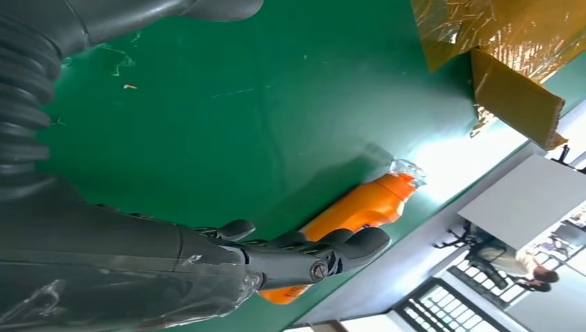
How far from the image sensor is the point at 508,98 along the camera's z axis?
1.249ft

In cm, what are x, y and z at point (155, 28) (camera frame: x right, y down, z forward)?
(-8.4, -8.2, 18.7)

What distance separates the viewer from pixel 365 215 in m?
0.355

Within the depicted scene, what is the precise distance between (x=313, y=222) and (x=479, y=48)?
0.966 ft

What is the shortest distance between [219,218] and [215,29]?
0.172 m

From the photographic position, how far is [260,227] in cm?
34.2

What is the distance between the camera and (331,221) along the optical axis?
362 mm

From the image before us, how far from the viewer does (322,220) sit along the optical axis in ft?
1.212

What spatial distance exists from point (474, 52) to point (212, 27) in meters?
0.324

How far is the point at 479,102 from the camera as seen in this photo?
16.75 inches

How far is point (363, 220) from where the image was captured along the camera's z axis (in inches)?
13.98

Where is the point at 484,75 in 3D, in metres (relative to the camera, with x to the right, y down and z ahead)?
(0.240, -0.112, 0.385)

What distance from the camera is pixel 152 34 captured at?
187mm

